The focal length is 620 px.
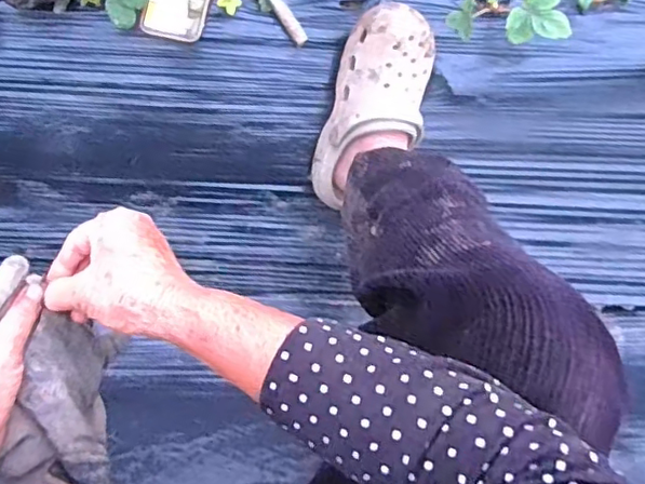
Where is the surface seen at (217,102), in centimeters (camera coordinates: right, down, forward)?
(-13.4, -17.8, 75.9)

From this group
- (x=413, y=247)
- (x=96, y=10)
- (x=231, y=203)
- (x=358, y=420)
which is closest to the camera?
(x=358, y=420)

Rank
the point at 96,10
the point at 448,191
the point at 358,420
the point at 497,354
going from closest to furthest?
the point at 358,420, the point at 497,354, the point at 448,191, the point at 96,10

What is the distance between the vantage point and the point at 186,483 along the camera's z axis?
64.1cm

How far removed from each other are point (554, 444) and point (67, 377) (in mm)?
304

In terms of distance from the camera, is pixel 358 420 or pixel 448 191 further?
pixel 448 191

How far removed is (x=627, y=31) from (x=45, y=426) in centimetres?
79.7

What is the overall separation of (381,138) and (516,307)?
353 mm

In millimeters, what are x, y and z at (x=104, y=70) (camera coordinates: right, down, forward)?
(-274, -214, 723)

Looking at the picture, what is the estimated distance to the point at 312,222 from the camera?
85.5cm

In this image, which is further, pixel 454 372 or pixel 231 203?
pixel 231 203

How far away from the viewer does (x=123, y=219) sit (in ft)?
1.41

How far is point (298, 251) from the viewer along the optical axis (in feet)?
2.81

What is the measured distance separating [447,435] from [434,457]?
0.01 meters

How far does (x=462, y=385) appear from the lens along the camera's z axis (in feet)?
1.21

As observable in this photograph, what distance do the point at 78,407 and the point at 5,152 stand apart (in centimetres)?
46.2

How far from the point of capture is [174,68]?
2.410 feet

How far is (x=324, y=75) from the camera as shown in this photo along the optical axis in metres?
0.77

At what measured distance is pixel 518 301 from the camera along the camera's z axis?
0.43m

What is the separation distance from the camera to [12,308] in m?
0.42

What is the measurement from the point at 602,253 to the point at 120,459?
2.234 ft

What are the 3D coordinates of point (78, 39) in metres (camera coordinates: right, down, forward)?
(-0.303, -0.250, 0.706)

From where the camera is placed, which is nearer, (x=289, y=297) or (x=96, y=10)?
(x=96, y=10)
